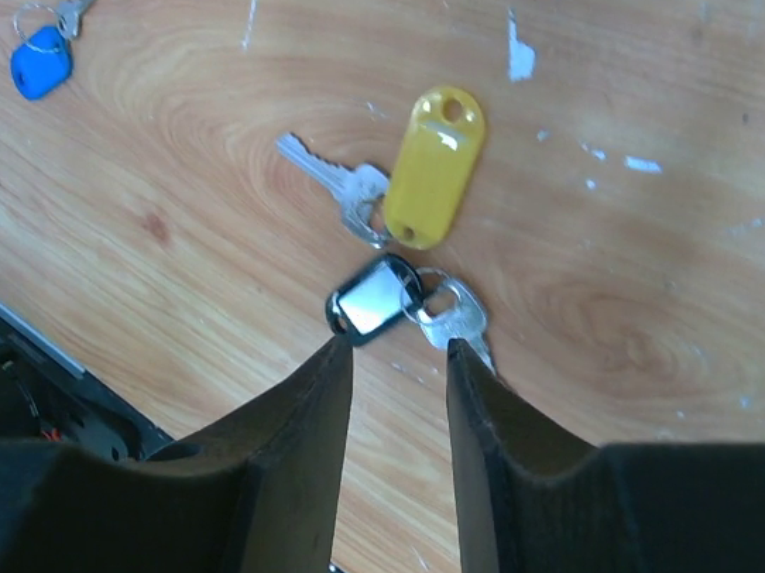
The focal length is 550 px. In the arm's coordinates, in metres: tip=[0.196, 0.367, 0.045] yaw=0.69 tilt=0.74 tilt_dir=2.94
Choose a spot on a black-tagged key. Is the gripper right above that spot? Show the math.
Black-tagged key: at (371, 301)
Going straight down, the gripper lands at: (449, 315)
Error right in the picture ~ -0.026 m
Error up in the picture ~ 0.001 m
Picture right, in the arm's axes = (cos(yaw), sin(yaw)) = (cos(0.69), sin(0.69)) = (0.771, 0.637)
Picture up, in the arm's axes = (-sin(yaw), cos(yaw)) = (-0.637, 0.771)
Move = error right * picture right + error up * picture up = -0.026 * (0.771, 0.637) + 0.001 * (-0.637, 0.771) = (-0.021, -0.016) m
Target = tip + move = (0.196, 0.367) + (-0.021, -0.016) = (0.175, 0.351) m
Length of the move = sqrt((-0.021)**2 + (-0.016)**2) = 0.026 m
Lined up (within 0.02 m)? 0.026 >= 0.02, so no
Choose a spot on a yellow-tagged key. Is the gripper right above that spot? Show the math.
Yellow-tagged key: at (446, 127)
Going straight down, the gripper lands at: (449, 315)
Error right in the picture ~ -0.001 m
Error up in the picture ~ 0.057 m
Picture right, in the arm's axes = (cos(yaw), sin(yaw)) = (cos(0.69), sin(0.69)) = (0.771, 0.637)
Picture up, in the arm's axes = (-sin(yaw), cos(yaw)) = (-0.637, 0.771)
Move = error right * picture right + error up * picture up = -0.001 * (0.771, 0.637) + 0.057 * (-0.637, 0.771) = (-0.037, 0.043) m
Target = tip + move = (0.196, 0.367) + (-0.037, 0.043) = (0.159, 0.410) m
Length of the move = sqrt((-0.037)**2 + 0.043**2) = 0.057 m
Lined up (within 0.02 m)? 0.057 >= 0.02, so no
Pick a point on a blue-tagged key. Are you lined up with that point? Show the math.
Blue-tagged key: at (41, 65)
Going straight down, the gripper lands at: (449, 315)
Error right in the picture ~ -0.198 m
Error up in the picture ~ 0.079 m
Picture right, in the arm's axes = (cos(yaw), sin(yaw)) = (cos(0.69), sin(0.69)) = (0.771, 0.637)
Picture up, in the arm's axes = (-sin(yaw), cos(yaw)) = (-0.637, 0.771)
Move = error right * picture right + error up * picture up = -0.198 * (0.771, 0.637) + 0.079 * (-0.637, 0.771) = (-0.203, -0.065) m
Target = tip + move = (0.196, 0.367) + (-0.203, -0.065) = (-0.007, 0.302) m
Length of the move = sqrt((-0.203)**2 + (-0.065)**2) = 0.213 m
Lined up (within 0.02 m)? 0.213 >= 0.02, so no
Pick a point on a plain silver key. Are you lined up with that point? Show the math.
Plain silver key: at (69, 9)
Going straight down, the gripper lands at: (449, 315)
Error right in the picture ~ -0.173 m
Error up in the picture ~ 0.100 m
Picture right, in the arm's axes = (cos(yaw), sin(yaw)) = (cos(0.69), sin(0.69)) = (0.771, 0.637)
Picture up, in the arm's axes = (-sin(yaw), cos(yaw)) = (-0.637, 0.771)
Move = error right * picture right + error up * picture up = -0.173 * (0.771, 0.637) + 0.100 * (-0.637, 0.771) = (-0.197, -0.033) m
Target = tip + move = (0.196, 0.367) + (-0.197, -0.033) = (-0.001, 0.334) m
Length of the move = sqrt((-0.197)**2 + (-0.033)**2) = 0.200 m
Lined up (within 0.02 m)? 0.200 >= 0.02, so no
